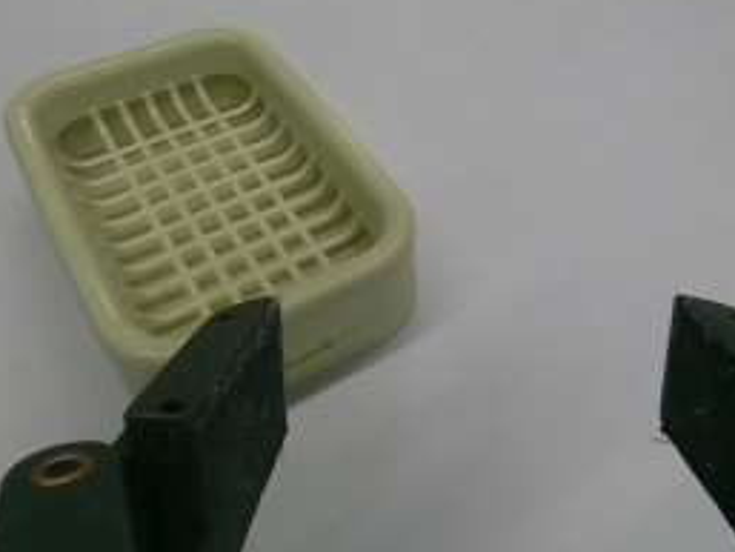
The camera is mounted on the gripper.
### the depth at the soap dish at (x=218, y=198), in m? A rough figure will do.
0.19 m.

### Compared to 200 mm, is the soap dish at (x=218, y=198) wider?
No.

